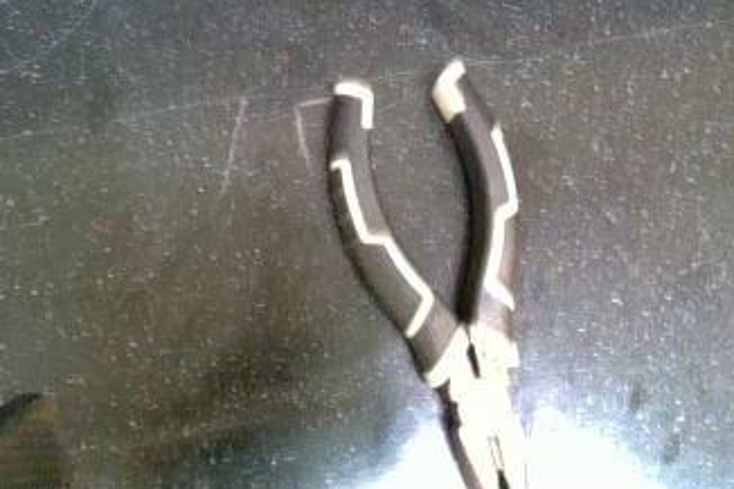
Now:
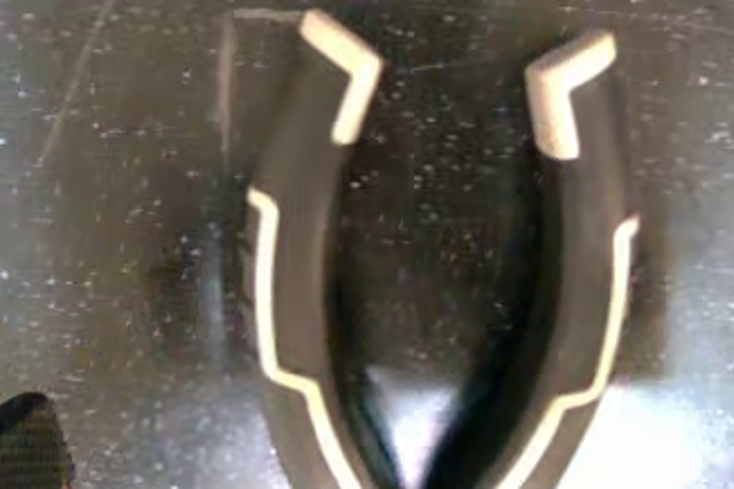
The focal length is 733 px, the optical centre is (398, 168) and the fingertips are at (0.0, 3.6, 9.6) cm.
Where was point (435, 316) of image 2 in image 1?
[429, 219]
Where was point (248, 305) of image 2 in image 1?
[345, 213]
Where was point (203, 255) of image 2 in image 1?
[312, 220]
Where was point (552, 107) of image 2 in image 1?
[447, 93]
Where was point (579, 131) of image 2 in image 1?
[463, 97]
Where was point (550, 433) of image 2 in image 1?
[501, 230]
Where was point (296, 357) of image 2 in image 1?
[375, 227]
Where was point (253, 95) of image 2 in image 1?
[315, 137]
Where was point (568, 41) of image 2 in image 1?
[443, 66]
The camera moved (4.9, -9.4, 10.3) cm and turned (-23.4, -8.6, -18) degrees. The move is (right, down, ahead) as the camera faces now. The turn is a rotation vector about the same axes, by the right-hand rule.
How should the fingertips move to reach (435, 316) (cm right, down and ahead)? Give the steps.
Match in image 1: (429, 219)
Lens distortion: small
With the camera's turn undone = (429, 219) rotated by (23.4, 8.6, 18) degrees = (576, -61)
Shift in y = -61 - 316 = -377 px
Pixels from centre = -61 - 168 = -229 px
Depth = (focal length * move down - pixels from centre * move ahead) / shift = (733 * (-9.4) - (-229) * 10.3) / (-377) = (-6890.2 - (-2358.7)) / (-377) = -4531.5 / (-377) = 12.0 cm
Right of the camera = (x - centre x) * depth / focal length = (435 - 398) * 12.0 / 733 = 0.6 cm
Down from the camera = (y - centre y) * depth / focal length = (316 - 168) * 12.0 / 733 = 2.4 cm
Offset = (right, down, depth) - fingertips = (0.6, 2.4, 12.0) - (0.0, 3.6, 9.6) = (0.6, -1.2, 2.4) cm
Between the fingers? no
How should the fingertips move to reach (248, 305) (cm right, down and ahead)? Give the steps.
Match in image 1: (345, 213)
Lens distortion: small
With the camera's turn undone = (345, 213) rotated by (23.4, 8.6, 18) degrees = (493, -95)
Shift in y = -95 - 305 = -400 px
Pixels from centre = -95 - 168 = -263 px
Depth = (focal length * move down - pixels from centre * move ahead) / shift = (733 * (-9.4) - (-263) * 10.3) / (-400) = (-6890.2 - (-2708.9)) / (-400) = -4181.3 / (-400) = 10.5 cm
Right of the camera = (x - centre x) * depth / focal length = (248 - 398) * 10.5 / 733 = -2.1 cm
Down from the camera = (y - centre y) * depth / focal length = (305 - 168) * 10.5 / 733 = 2.0 cm
Offset = (right, down, depth) - fingertips = (-2.1, 2.0, 10.5) - (0.0, 3.6, 9.6) = (-2.1, -1.6, 0.9) cm
Between the fingers? maybe
